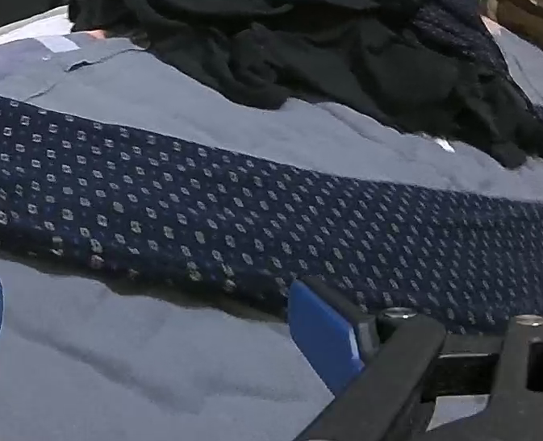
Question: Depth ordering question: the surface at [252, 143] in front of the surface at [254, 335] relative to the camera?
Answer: no

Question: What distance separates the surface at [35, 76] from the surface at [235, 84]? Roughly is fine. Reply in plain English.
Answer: The real-world distance between the surface at [35, 76] and the surface at [235, 84] is approximately 162 mm.

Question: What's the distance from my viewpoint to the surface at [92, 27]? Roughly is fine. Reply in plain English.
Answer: In this image, the depth of the surface at [92, 27] is roughly 473 mm.

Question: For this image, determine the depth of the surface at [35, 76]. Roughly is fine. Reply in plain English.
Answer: The camera sees the surface at [35, 76] at a depth of 355 mm.

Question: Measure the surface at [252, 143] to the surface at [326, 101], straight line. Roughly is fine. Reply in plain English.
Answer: The distance from the surface at [252, 143] to the surface at [326, 101] is 129 mm.

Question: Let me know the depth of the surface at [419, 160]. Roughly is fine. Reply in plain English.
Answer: Along the camera's viewing axis, the surface at [419, 160] is 518 mm out.

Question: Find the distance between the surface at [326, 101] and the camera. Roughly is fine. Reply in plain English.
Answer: Measured from the camera, the surface at [326, 101] is 523 mm away.

